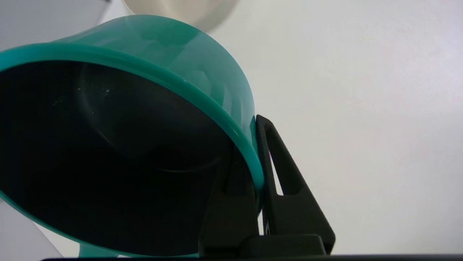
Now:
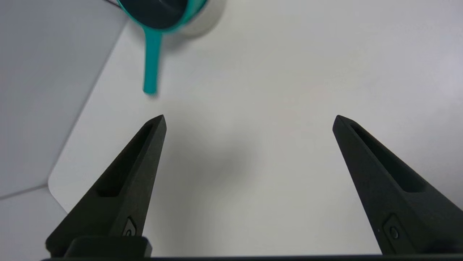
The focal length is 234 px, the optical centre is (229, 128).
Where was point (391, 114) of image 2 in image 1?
[448, 188]
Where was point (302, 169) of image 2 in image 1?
hidden
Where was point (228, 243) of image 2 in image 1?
out of view
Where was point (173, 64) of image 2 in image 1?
hidden
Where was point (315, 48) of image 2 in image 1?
[361, 87]
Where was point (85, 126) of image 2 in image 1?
hidden
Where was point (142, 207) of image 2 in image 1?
on the gripper
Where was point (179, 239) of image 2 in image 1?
out of view
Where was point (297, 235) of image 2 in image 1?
out of view
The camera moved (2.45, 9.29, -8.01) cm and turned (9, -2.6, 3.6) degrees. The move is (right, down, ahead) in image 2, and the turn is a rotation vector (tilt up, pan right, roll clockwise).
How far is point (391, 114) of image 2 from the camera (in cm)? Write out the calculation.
Same point in image 1: (448, 188)
Lens distortion: small
With the camera's turn undone = (448, 188) rotated by (-9, 2.6, -3.6) degrees = (486, 217)
Parallax in y = 217 − 114 = 103 px
Pixels from centre = 217 − 128 = 89 px
Depth = (focal length × move down − pixels from centre × move ahead) / parallax = (234 × 9.29 − 89 × (-8.01)) / 103 = (2173.86 − (-712.89)) / 103 = 2886.75 / 103 = 28.0 cm
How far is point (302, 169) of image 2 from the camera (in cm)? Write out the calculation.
Same point in image 1: hidden, so can't triangulate
Depth by eye ≈ 32.8 cm
